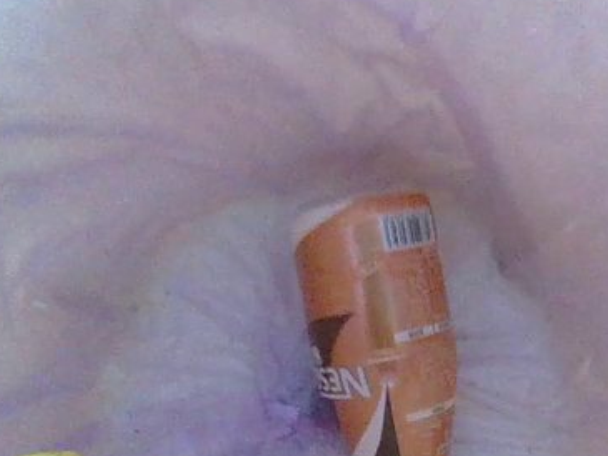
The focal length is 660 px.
Prompt: please estimate depth for the pale liner seen at [145, 342]
Report lengths in cm.
Response: 28.0 cm

Prompt: Distance of point [483, 292] from the lens (cm)?
Response: 28.8 cm

Prompt: I want to know how far point [90, 391] is from the camera. Report lengths in cm.
Response: 27.2 cm

Prompt: i need the depth for point [502, 272]
Report lengths in cm.
Response: 28.5 cm

Prompt: how far away is point [468, 292] from the camera in this shot
Report lengths in cm.
Response: 28.9 cm

Prompt: How far into the scene is point [265, 436], counting from the camera (cm)?
Response: 28.6 cm

Prompt: Would point [532, 287] be more than 60 cm from the camera in this shot?
Response: no

